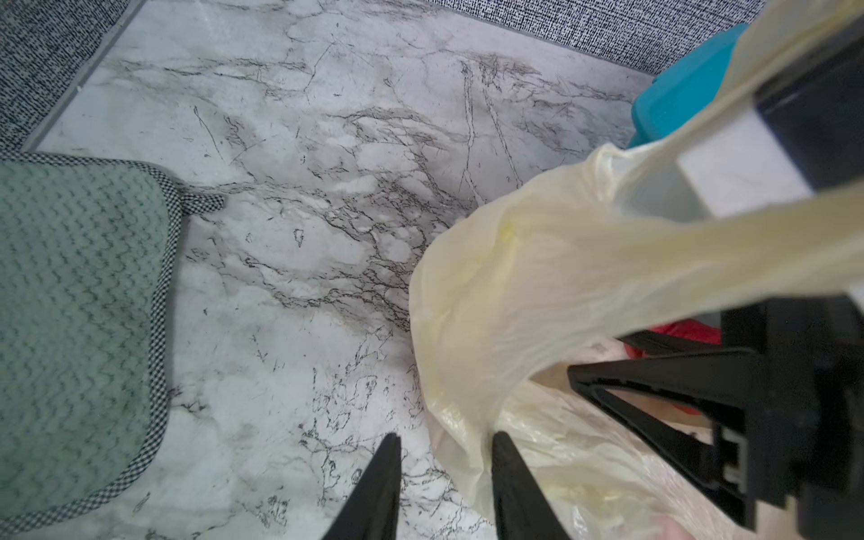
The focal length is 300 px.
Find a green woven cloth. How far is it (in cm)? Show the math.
Location: (88, 216)
Edge pixels: (90, 160), (90, 509)
Size in the image = 509 − 160 = 349 px
Physical size ≈ 21.6 cm
Distance from the camera = focal length × physical size ÷ size in the image = 300 × 21.6 ÷ 349 = 18.6 cm
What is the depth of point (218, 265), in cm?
23.1
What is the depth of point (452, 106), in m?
0.334
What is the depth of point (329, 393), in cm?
21.8
